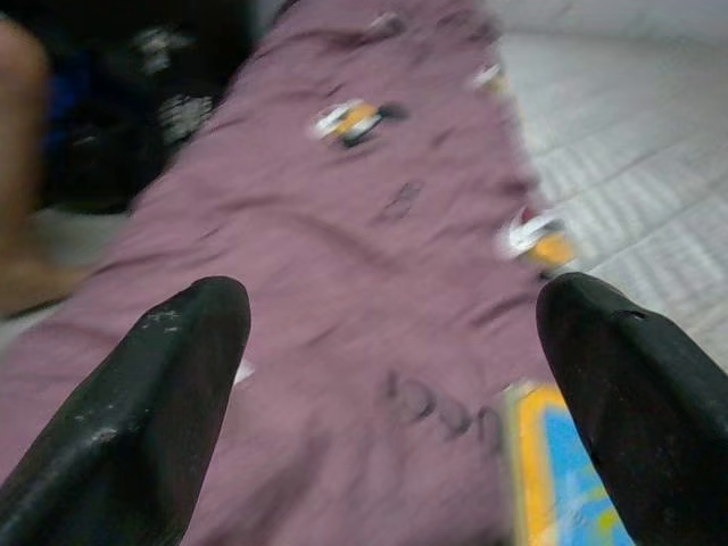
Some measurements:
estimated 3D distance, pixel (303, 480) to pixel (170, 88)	0.980 m
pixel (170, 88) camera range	0.959 m
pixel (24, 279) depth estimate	0.839 m
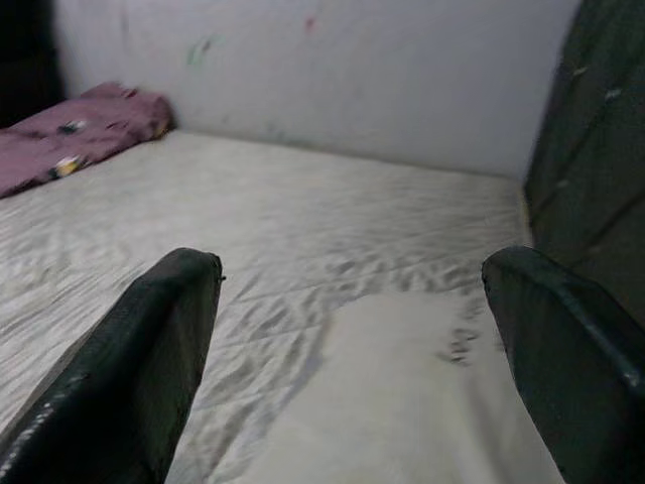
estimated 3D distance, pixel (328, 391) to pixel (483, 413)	0.131 m
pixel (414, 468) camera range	0.311 m
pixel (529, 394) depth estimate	0.084 m
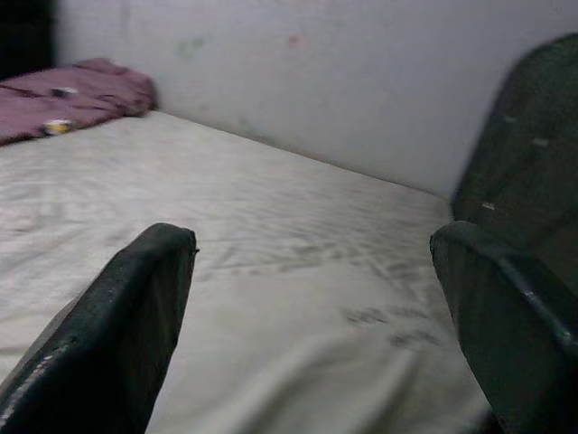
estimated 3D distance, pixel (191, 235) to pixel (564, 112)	0.747 m
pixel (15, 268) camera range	0.637 m
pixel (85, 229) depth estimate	0.766 m
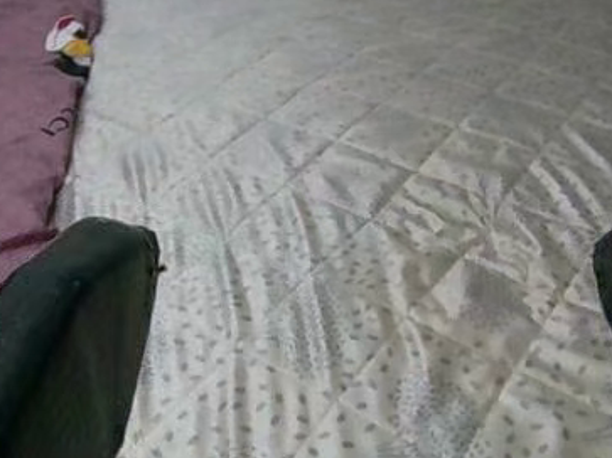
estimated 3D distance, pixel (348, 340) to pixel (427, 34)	0.540 m
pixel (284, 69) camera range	0.850 m
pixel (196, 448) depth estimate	0.466 m
